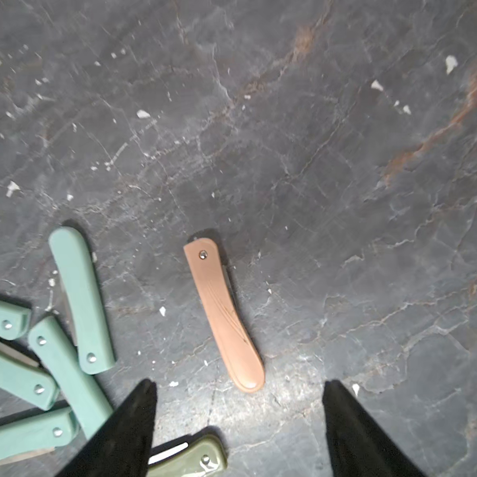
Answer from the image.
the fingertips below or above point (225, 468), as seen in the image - above
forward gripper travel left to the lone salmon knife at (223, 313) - 73 millimetres
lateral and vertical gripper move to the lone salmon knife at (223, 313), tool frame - 14 millimetres left and 31 millimetres down
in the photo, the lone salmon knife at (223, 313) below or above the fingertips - above
